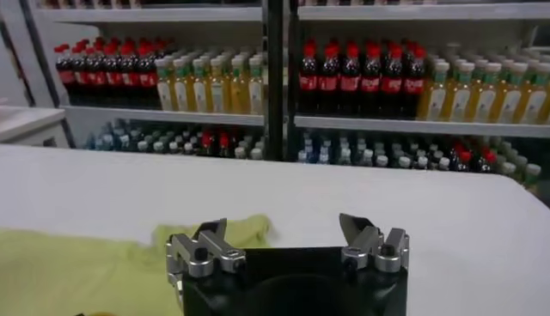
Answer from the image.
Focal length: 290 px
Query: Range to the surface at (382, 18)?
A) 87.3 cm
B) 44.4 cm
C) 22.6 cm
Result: A) 87.3 cm
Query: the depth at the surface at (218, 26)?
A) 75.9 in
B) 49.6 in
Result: B) 49.6 in
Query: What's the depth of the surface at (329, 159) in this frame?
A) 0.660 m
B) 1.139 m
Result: B) 1.139 m
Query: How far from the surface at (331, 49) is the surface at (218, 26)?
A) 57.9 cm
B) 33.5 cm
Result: A) 57.9 cm
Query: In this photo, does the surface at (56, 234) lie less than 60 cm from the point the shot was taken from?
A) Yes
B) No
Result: A) Yes
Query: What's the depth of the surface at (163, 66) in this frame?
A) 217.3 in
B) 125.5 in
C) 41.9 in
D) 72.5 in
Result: C) 41.9 in
